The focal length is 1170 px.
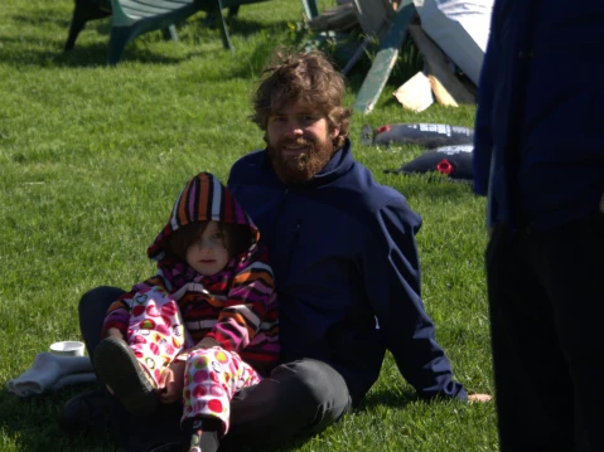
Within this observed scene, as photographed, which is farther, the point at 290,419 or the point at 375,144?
the point at 375,144

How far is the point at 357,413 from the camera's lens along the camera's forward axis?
4.10 metres

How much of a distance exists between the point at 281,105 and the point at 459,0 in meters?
5.68

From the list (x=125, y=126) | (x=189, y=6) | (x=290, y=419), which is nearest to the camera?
(x=290, y=419)

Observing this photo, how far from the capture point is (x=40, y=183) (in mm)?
7237

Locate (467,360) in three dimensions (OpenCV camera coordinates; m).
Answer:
(0.65, 0.53, 4.56)

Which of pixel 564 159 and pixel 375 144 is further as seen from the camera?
pixel 375 144

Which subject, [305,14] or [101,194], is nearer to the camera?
[101,194]

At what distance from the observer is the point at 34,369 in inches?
171

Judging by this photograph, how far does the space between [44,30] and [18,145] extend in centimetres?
436

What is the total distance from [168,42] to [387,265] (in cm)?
795

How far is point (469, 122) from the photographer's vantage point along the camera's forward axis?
28.3ft

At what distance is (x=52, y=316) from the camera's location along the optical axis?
509 centimetres

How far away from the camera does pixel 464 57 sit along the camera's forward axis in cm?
931

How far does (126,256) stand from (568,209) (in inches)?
157

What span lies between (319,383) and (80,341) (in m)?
1.30

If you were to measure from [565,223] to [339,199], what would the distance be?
6.28 ft

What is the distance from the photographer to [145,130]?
8.53m

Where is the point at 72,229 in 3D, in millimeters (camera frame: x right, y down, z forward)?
(-1247, 21, 6320)

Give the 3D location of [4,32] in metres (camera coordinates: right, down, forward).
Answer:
(-3.08, -2.01, 12.08)

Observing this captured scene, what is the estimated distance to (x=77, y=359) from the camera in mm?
4409

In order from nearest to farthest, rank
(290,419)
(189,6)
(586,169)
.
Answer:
(586,169) → (290,419) → (189,6)

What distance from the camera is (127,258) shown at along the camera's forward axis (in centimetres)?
587
